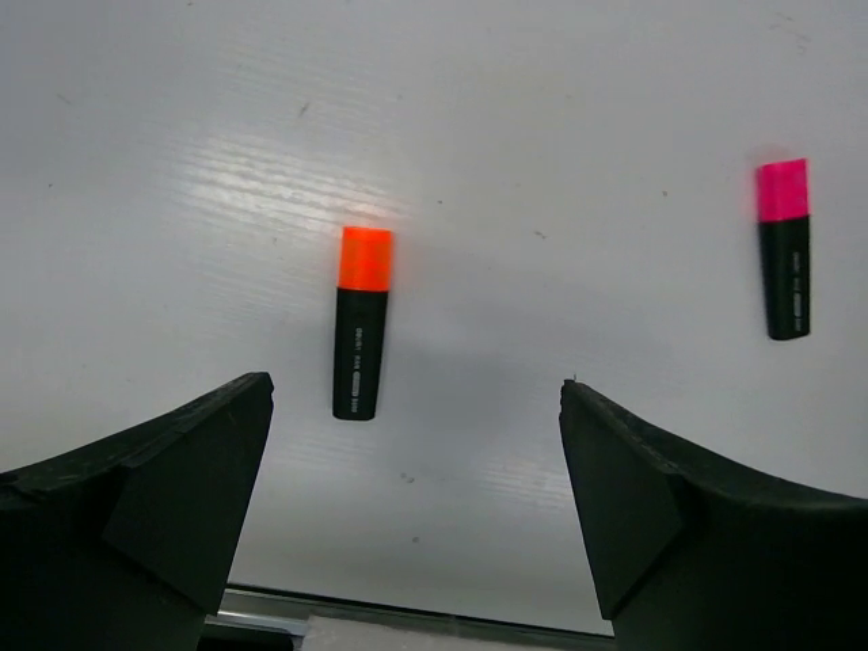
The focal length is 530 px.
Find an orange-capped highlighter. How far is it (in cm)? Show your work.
Pixel: (366, 250)
Opposite edges: (350, 420), (369, 228)
Span in pixels = √((369 − 350)² + (420 − 228)²) = 193 px
Actual span ≈ 10.4 cm
Distance from the camera = focal length × actual span / span in pixels = 530 × 10.4 / 193 = 28.6 cm
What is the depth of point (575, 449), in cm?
13.2
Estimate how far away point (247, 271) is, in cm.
28.6
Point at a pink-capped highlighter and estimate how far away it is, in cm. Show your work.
Pixel: (781, 182)
Opposite edges: (780, 161), (792, 337)
Span in pixels = √((792 − 780)² + (337 − 161)²) = 176 px
Actual span ≈ 10.3 cm
Distance from the camera = focal length × actual span / span in pixels = 530 × 10.3 / 176 = 31.0 cm
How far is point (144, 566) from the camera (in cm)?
8.6
